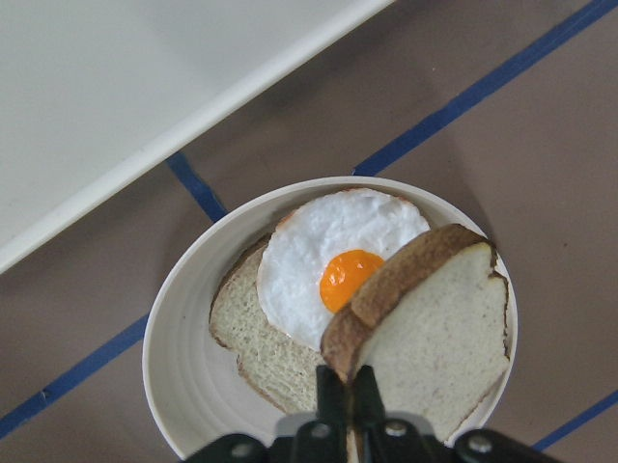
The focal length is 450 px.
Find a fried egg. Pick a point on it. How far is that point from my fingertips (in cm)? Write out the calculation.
Where the fingertips would meet: pixel (343, 393), depth ≈ 16.0 cm
Fried egg: pixel (323, 251), depth ≈ 21.5 cm
Ahead = object depth - fingertip depth = 21.5 - 16.0 = 5.5 cm
Right of the fingertips ≈ -0.6 cm
Down from the fingertips ≈ -4.8 cm
Distance = √(ahead² + right² + down²) = √(5.5² + (-0.6)² + (-4.8)²) = 7.3 cm
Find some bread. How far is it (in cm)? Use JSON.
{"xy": [277, 366], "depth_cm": 23.8}
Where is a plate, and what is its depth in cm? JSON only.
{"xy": [200, 400], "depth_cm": 24.7}
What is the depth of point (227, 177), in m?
0.224
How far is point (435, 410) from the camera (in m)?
0.189
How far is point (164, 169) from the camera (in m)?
0.219
